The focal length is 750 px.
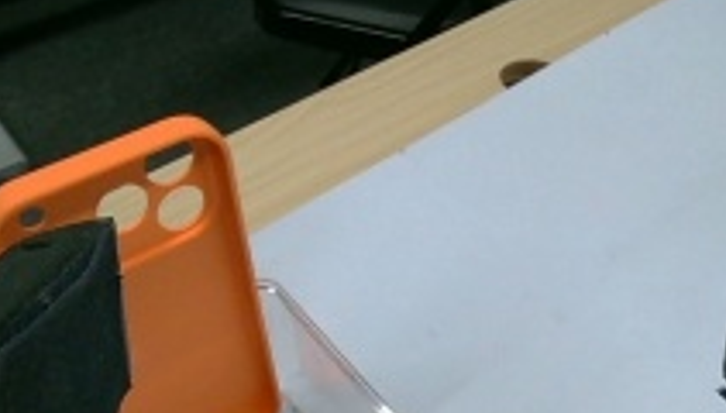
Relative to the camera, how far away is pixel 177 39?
65.73 inches

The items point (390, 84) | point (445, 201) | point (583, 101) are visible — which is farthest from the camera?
point (390, 84)

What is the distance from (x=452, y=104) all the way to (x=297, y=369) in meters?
0.250

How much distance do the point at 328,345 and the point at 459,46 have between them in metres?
0.365

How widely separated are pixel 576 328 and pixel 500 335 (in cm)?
3.8

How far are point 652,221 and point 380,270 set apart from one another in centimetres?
15.8

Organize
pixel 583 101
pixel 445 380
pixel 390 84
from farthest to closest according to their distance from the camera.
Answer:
pixel 390 84
pixel 583 101
pixel 445 380

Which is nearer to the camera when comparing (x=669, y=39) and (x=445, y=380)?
(x=445, y=380)

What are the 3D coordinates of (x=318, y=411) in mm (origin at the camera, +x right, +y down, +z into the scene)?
(-20, 90, 325)

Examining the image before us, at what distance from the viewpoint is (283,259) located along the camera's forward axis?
0.390 m

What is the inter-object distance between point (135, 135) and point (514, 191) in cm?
26.3

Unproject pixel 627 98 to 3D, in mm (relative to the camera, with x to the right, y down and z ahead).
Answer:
(176, -72, 495)

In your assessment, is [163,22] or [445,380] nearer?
[445,380]

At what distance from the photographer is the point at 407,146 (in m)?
0.456

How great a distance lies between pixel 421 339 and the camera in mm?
355

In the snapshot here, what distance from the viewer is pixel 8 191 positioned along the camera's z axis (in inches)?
7.84

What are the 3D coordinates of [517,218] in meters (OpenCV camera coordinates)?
(0.086, 0.007, 0.415)

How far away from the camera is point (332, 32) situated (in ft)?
3.281

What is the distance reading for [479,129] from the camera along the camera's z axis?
0.469 m

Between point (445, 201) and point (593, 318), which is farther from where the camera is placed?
point (445, 201)

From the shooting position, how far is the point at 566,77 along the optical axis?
51.0cm

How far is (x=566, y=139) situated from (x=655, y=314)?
0.137 m

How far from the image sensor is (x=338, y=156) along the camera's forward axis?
0.479 meters
